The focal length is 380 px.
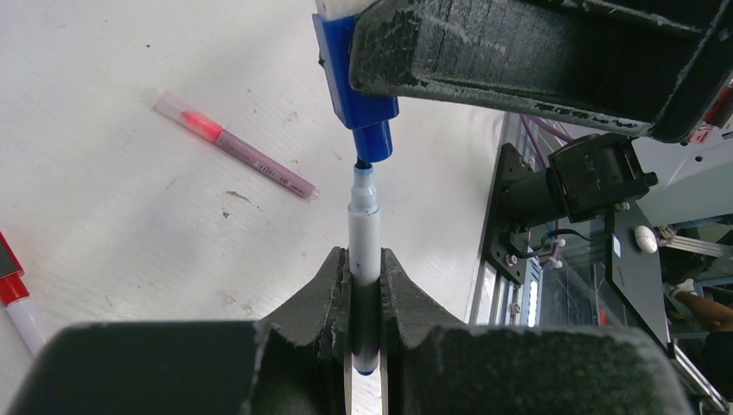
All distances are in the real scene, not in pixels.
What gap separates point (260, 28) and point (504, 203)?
327 mm

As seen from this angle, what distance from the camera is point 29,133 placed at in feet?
0.618

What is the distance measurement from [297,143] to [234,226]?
0.088 metres

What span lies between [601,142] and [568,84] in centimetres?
34.2

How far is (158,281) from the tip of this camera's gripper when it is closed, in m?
0.130

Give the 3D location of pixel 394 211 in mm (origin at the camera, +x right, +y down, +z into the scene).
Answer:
(21, 1, 344)

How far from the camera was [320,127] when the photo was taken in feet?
1.036

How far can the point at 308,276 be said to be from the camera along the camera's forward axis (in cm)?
26.6

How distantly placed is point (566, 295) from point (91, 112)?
551 millimetres

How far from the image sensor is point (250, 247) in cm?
24.5

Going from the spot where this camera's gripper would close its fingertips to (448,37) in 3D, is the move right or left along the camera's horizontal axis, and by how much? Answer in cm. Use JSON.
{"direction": "right", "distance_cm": 1.6}

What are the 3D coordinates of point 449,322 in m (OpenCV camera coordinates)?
(0.017, 0.024, 0.081)

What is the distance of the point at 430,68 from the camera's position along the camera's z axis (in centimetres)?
7.4

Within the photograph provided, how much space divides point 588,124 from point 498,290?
13.76 inches

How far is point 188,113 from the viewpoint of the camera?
24.0 cm

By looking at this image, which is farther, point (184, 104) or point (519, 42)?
point (184, 104)

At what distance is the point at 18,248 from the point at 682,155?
0.489 metres

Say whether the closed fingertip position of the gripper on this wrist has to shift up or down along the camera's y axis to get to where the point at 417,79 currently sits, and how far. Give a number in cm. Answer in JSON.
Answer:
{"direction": "up", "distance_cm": 4.4}

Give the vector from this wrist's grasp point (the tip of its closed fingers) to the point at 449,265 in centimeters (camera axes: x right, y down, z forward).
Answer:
(7.8, 3.6, 22.0)

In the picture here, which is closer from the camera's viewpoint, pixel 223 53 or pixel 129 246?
pixel 129 246

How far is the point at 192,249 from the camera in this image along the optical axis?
0.221 m

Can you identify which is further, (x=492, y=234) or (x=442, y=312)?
(x=492, y=234)

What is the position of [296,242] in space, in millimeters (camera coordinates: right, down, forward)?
(-54, 23, 268)

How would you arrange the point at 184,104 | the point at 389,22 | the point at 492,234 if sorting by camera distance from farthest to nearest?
the point at 492,234 → the point at 184,104 → the point at 389,22

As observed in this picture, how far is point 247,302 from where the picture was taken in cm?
23.3

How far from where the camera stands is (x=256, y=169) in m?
0.265

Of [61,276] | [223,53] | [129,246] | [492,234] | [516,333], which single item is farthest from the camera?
[492,234]
